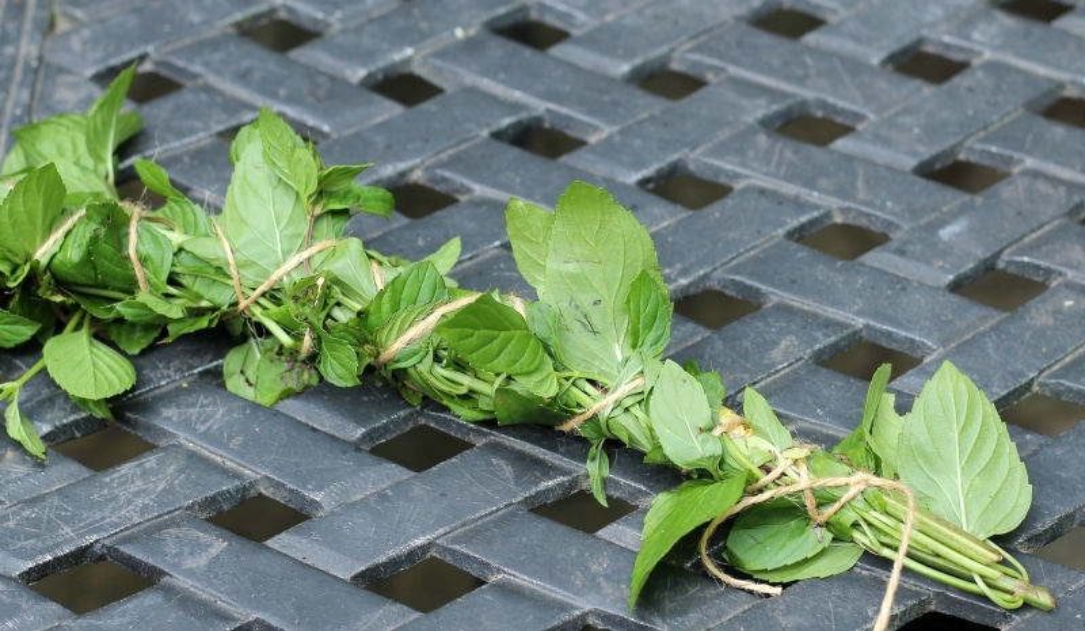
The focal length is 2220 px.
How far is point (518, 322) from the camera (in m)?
0.701
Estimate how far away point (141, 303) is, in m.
0.753
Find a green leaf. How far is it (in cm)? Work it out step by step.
Location: (594, 277)
Edge pixels: (592, 375), (596, 187)
Size in the image = sqrt((596 - 592)^2 + (375 - 187)^2) = 188 px
Actual size: about 6.0 cm
Depth = focal length * actual size / size in the image = 2220 * 6.0 / 188 = 70.9 cm
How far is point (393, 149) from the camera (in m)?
0.869
